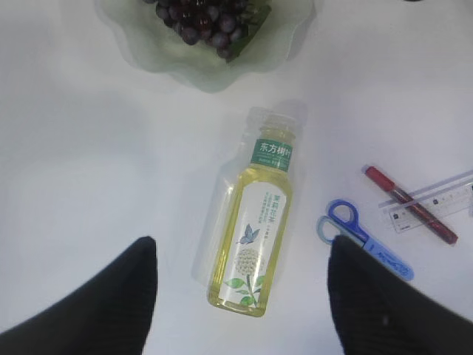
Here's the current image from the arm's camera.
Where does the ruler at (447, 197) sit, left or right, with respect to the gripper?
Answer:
Right.
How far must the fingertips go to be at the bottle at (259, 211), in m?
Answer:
0.235m.
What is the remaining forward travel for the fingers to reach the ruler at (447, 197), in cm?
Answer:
28.2cm.
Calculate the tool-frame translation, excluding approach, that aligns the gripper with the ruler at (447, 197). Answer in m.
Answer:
Right: 0.238m, down: 0.114m.
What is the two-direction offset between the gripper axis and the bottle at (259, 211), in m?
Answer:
Right: 0.018m, down: 0.096m.
